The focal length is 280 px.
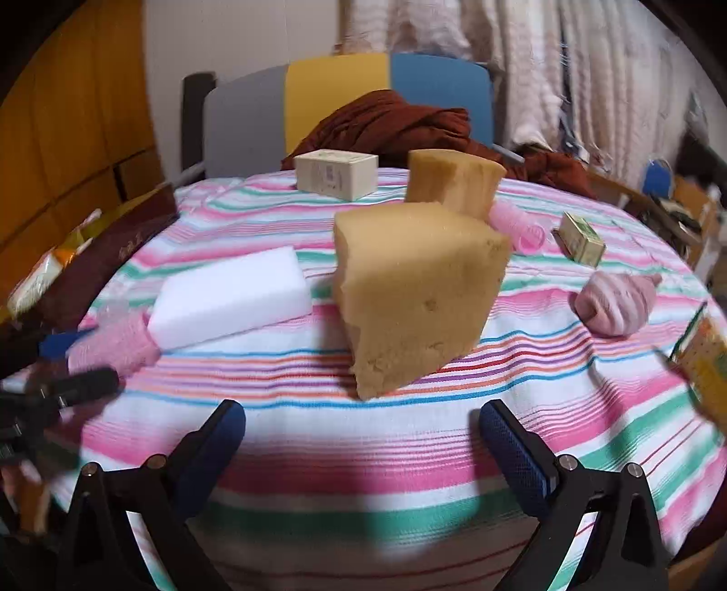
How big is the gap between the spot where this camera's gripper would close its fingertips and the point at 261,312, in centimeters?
6.9

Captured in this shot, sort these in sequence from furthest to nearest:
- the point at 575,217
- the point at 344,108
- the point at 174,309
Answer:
the point at 344,108 → the point at 575,217 → the point at 174,309

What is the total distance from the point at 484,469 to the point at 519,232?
191 millimetres

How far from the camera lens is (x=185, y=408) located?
109 millimetres

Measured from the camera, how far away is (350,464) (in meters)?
0.093

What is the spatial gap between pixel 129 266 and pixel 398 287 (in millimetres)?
258

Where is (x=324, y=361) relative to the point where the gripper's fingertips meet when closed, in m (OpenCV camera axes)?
(-0.019, -0.016, 0.002)

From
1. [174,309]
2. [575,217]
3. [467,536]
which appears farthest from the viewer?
[575,217]

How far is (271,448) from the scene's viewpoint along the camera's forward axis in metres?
0.098

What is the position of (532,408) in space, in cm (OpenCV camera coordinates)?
(7.6, 4.0, 10.4)

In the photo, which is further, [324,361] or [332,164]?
[332,164]

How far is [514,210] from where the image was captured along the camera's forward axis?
8.34 inches

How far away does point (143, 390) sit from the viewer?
0.113m

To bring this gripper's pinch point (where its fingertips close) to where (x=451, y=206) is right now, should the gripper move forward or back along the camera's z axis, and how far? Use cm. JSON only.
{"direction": "forward", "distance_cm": 8.1}

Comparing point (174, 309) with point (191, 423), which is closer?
point (191, 423)

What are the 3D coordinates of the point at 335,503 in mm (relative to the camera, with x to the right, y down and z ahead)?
(-9, 64, 82)

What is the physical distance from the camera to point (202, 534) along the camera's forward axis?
68 millimetres

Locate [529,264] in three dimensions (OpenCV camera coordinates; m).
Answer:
(0.139, -0.045, 0.199)

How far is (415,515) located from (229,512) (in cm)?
6.7

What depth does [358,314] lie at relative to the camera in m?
0.088

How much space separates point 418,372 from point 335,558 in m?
0.082

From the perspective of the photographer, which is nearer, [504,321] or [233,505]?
[233,505]

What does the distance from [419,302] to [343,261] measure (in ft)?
0.103

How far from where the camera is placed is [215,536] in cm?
6.9

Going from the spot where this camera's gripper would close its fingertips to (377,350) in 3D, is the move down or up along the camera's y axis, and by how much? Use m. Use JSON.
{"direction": "up", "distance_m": 0.025}

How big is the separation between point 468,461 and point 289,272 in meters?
0.130

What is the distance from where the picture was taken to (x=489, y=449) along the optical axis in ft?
0.298
